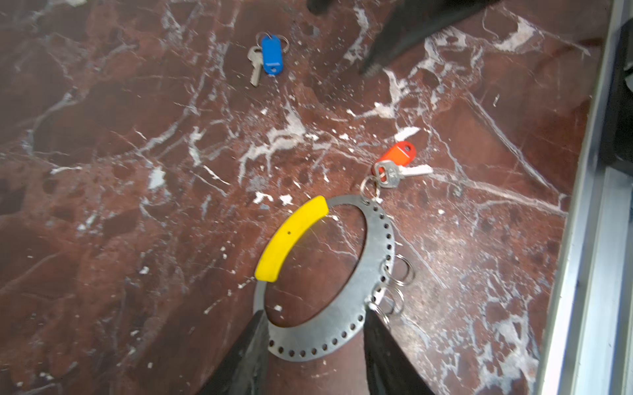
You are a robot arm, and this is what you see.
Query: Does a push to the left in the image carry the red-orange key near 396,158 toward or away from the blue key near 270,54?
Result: Toward
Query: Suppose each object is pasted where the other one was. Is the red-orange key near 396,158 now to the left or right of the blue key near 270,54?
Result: Left
